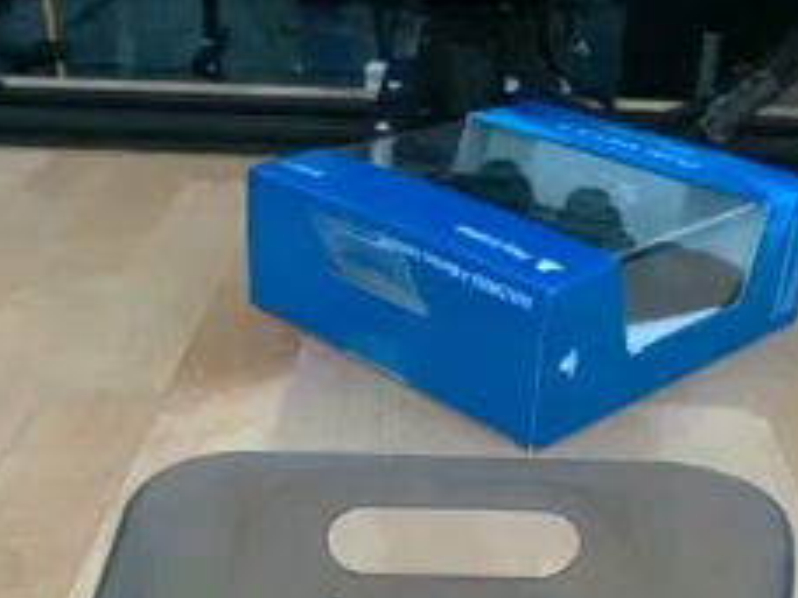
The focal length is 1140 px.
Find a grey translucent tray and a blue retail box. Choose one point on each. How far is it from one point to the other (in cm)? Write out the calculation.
Grey translucent tray: at (222, 575), depth ~ 26.2 cm
Blue retail box: at (533, 253), depth ~ 42.0 cm
Gap across the image ~ 14.0 cm
Depth gap = 42.0 - 26.2 = 15.8 cm
Straight-line distance = sqrt(gap across the image**2 + depth gap**2) = sqrt(14.0**2 + 15.8**2) = 21.1 cm
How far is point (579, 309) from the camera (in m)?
0.405
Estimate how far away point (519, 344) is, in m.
0.403
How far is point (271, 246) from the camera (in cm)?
49.4
